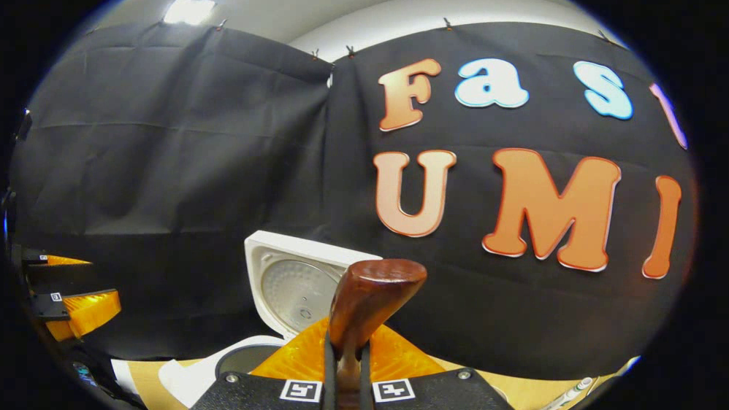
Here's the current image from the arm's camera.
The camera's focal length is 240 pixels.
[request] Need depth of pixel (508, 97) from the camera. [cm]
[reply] 53.7
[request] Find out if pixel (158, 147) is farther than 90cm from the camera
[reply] nope
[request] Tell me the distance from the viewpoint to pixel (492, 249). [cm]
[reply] 56.6
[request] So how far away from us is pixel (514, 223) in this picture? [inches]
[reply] 20.8
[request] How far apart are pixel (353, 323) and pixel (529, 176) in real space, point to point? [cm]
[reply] 62.2
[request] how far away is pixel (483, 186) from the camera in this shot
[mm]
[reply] 598
